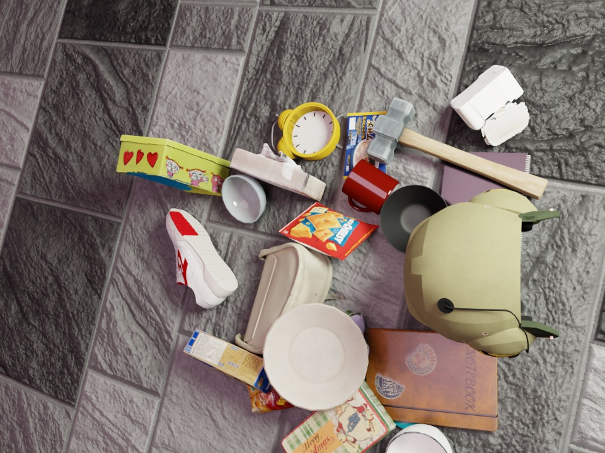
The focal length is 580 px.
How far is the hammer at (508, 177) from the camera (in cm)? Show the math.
Edge pixels: (373, 138), (547, 181)
Physical size across the view ≈ 31.9 cm
Apparent size = √((547 − 373)² + (181 − 138)²) = 179 px
Depth = focal length × physical size / apparent size = 580 × 31.9 / 179 = 103.4 cm
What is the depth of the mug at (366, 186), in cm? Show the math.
Edge pixels: (347, 176), (385, 200)
Physical size across the view ≈ 8.5 cm
Apparent size = √((385 − 347)² + (200 − 176)²) = 45 px
Depth = focal length × physical size / apparent size = 580 × 8.5 / 45 = 109.6 cm
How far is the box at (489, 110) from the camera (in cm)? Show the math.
Edge pixels: (476, 78), (521, 132)
Physical size across the view ≈ 12.3 cm
Apparent size = √((521 − 476)² + (132 − 78)²) = 70 px
Depth = focal length × physical size / apparent size = 580 × 12.3 / 70 = 101.9 cm
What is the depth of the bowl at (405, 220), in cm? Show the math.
Edge pixels: (432, 189), (386, 239)
Physical size across the view ≈ 12.4 cm
Apparent size = √((432 − 386)² + (239 − 189)²) = 68 px
Depth = focal length × physical size / apparent size = 580 × 12.4 / 68 = 105.8 cm
